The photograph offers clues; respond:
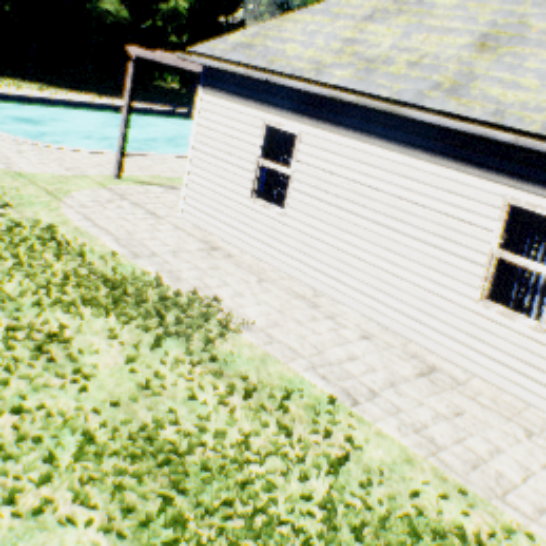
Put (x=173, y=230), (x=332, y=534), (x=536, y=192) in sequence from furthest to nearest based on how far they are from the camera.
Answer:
(x=173, y=230) → (x=536, y=192) → (x=332, y=534)

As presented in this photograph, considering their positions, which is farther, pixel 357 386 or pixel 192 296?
pixel 192 296

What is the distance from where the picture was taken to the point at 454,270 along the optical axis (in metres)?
9.54

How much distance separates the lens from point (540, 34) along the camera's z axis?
9586 millimetres

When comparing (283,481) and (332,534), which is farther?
(283,481)

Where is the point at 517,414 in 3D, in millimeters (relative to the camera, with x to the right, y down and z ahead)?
(3115, 1744, 8634)

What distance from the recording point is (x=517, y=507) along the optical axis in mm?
6784

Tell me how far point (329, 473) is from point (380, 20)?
26.7 feet

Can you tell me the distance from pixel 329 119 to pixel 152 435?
626 cm

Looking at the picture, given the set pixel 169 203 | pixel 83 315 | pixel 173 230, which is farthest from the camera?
pixel 169 203

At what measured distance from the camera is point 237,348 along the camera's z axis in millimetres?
8970

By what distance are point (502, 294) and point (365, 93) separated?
3.61 metres

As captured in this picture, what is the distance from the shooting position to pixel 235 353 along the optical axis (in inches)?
348

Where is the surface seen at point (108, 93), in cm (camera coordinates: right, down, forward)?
(-816, -909, 3343)

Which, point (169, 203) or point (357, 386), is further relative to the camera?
point (169, 203)

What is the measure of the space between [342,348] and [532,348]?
2.52m

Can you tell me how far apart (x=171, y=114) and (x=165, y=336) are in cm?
2469

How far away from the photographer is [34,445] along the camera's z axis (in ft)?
21.0

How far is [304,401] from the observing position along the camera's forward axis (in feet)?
26.0

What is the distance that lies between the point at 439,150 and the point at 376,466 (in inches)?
184

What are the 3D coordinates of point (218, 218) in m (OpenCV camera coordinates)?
(-1.05, -1.15, 13.41)

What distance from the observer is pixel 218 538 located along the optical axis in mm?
5696

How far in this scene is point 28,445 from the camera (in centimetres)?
638
